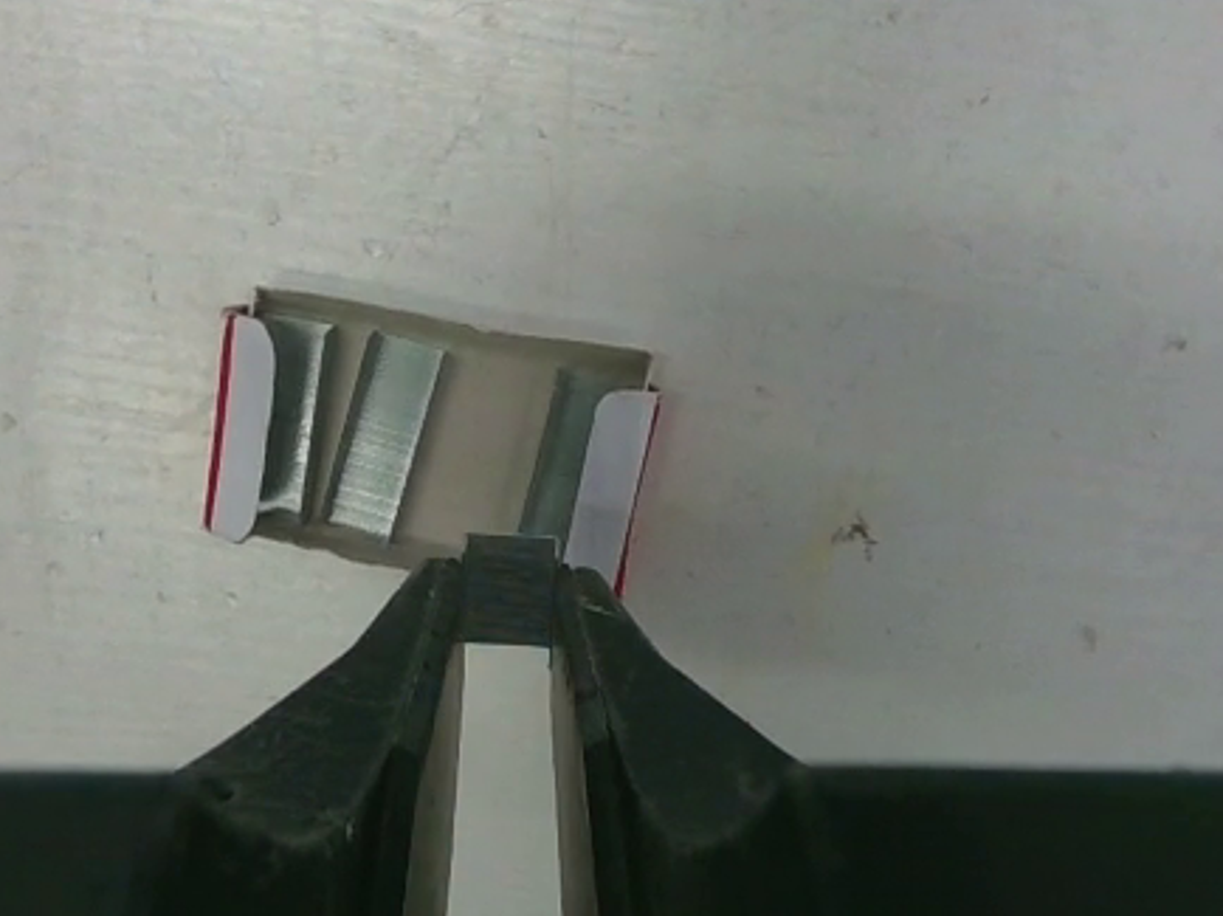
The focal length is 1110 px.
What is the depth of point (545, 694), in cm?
20.1
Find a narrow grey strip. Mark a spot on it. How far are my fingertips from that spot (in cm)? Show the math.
Where the fingertips would meet: pixel (507, 590), depth ~ 14.9 cm
Narrow grey strip: pixel (395, 390), depth ~ 18.7 cm
Forward = object depth - fingertip depth = 18.7 - 14.9 = 3.8 cm
Right of the fingertips ~ -2.0 cm
Down from the fingertips ~ -2.9 cm
Straight-line distance = sqrt(forward**2 + right**2 + down**2) = sqrt(3.8**2 + (-2.0)**2 + (-2.9)**2) = 5.2 cm
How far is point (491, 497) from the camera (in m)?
0.191
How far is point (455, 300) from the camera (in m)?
0.183
